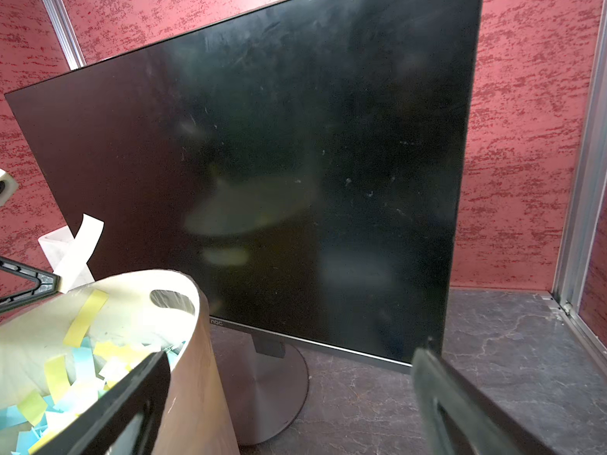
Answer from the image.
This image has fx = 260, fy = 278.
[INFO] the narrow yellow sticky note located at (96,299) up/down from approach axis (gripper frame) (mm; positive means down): 159
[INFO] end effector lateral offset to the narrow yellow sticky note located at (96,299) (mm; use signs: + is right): -259
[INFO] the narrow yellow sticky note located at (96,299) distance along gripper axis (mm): 203
